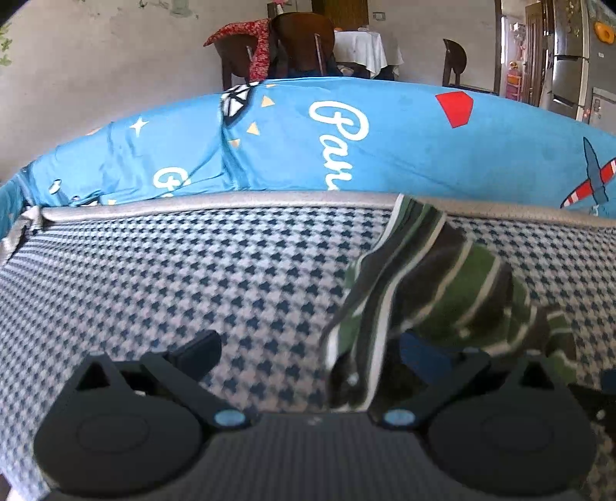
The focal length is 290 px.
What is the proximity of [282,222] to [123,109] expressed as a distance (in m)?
1.346

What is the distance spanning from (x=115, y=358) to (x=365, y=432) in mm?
299

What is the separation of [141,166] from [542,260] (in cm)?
65.4

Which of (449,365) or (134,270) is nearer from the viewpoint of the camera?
(449,365)

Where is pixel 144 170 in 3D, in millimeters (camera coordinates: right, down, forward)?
(-311, -175, 439)

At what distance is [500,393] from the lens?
0.198ft

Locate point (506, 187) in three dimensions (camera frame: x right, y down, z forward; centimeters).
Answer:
(29.7, -12.1, 36.1)

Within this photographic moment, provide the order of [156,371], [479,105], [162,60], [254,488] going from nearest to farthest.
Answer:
[254,488], [156,371], [479,105], [162,60]

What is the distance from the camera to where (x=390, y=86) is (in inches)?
13.58

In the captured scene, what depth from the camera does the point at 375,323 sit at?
16.0 centimetres

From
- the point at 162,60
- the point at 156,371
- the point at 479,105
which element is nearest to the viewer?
the point at 156,371

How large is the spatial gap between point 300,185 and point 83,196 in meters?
0.504

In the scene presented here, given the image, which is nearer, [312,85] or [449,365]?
[449,365]

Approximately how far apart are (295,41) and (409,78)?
213.1cm

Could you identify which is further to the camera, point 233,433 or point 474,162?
point 474,162

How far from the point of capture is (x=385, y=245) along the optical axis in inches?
8.63

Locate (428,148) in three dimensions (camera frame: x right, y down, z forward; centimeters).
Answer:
(16.4, -16.8, 36.4)

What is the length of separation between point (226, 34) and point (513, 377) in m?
1.708

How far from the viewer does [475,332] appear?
16.1 cm

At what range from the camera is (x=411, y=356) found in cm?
12.1

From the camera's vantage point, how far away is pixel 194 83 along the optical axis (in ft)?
4.468

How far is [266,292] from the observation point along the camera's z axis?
0.966ft

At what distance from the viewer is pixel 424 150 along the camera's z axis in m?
0.366
